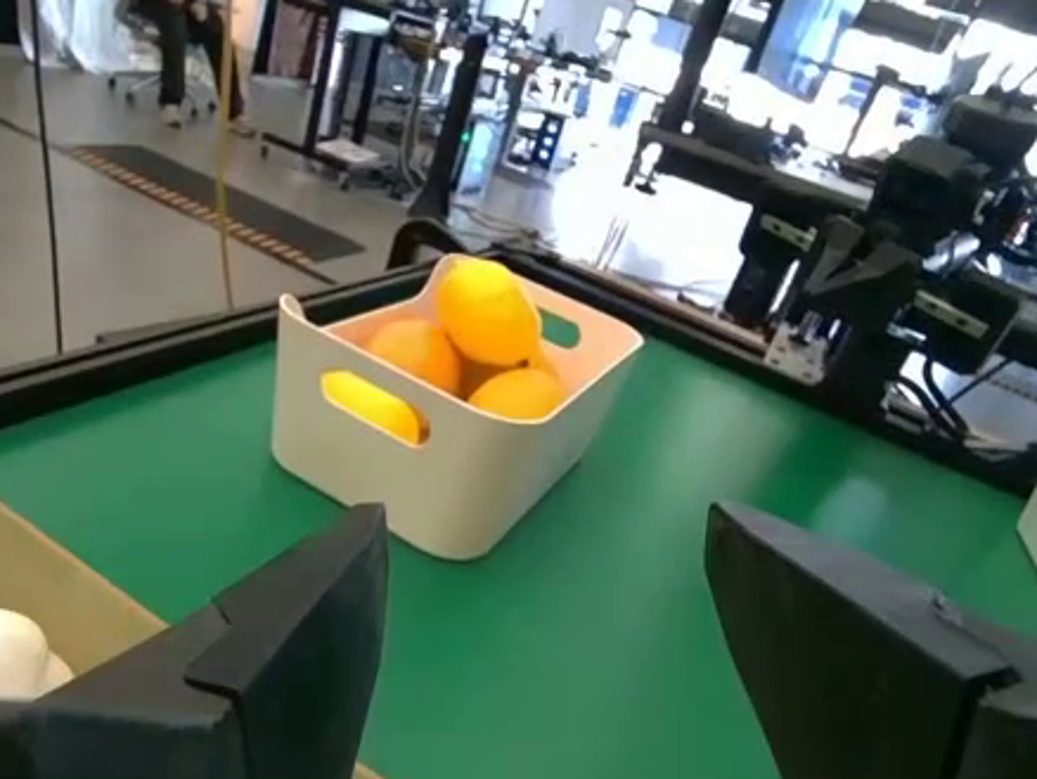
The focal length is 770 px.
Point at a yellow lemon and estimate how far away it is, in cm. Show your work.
Location: (351, 391)
Opposite edges: (323, 377), (421, 430)
Span in the image = √((421 - 323)² + (430 - 377)²) = 111 px
Actual span ≈ 5.0 cm
Depth = focal length · actual span / span in the image = 770 · 5.0 / 111 = 34.7 cm
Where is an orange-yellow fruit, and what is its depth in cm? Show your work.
Location: (408, 344)
Opposite edges: (382, 329), (460, 368)
Span in the image = √((460 - 382)² + (368 - 329)²) = 87 px
Actual span ≈ 4.7 cm
Depth = focal length · actual span / span in the image = 770 · 4.7 / 87 = 41.6 cm
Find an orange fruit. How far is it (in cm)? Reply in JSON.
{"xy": [519, 394], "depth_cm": 40.1}
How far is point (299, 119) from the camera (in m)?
4.910
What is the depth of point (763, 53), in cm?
120.7
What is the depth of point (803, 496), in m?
0.524
